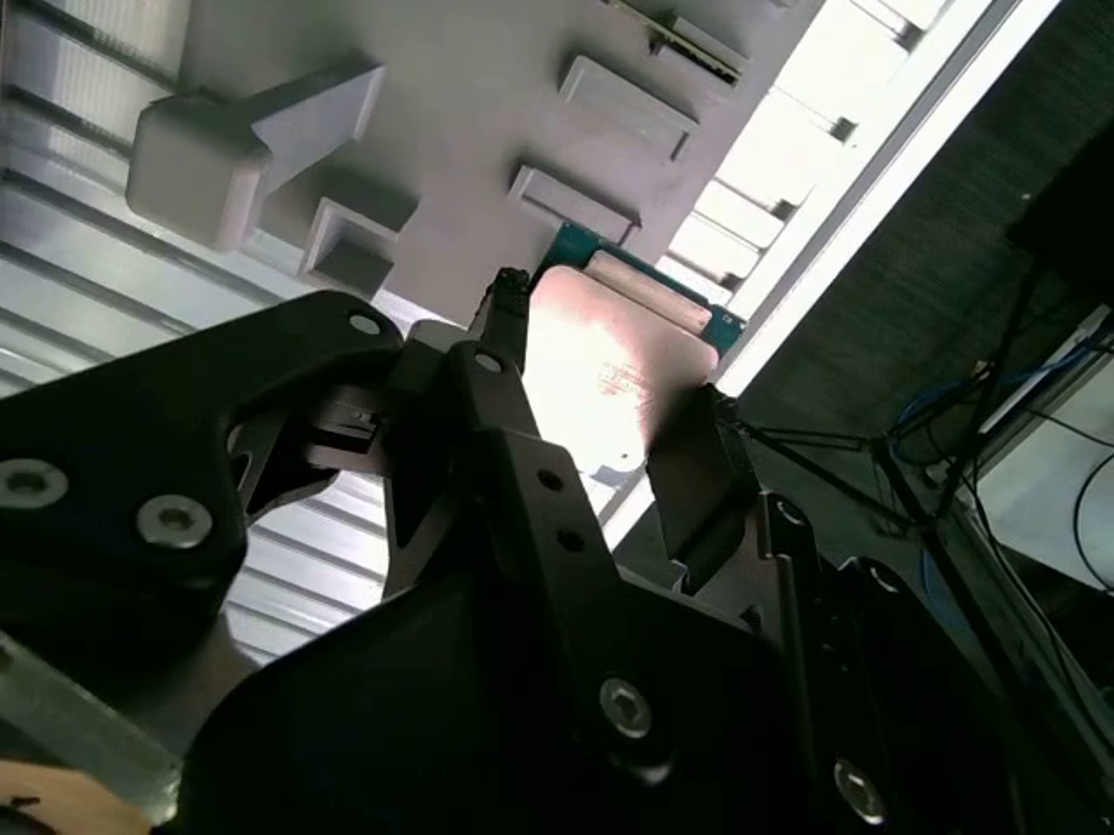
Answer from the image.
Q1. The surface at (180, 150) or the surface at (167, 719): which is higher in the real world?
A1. The surface at (167, 719)

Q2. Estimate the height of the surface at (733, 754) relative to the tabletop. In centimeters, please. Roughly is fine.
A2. 27 cm

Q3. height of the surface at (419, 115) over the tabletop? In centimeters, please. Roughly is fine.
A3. 0 cm

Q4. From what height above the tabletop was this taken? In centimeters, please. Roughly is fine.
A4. 31 cm

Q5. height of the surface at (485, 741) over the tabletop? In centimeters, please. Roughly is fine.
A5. 27 cm

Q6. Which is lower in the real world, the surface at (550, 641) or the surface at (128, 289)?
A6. The surface at (128, 289)

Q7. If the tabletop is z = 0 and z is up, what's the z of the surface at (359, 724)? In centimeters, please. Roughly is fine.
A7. 27 cm

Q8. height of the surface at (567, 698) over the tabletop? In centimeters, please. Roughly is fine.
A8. 27 cm

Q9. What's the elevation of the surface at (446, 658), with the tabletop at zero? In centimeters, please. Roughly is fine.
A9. 26 cm

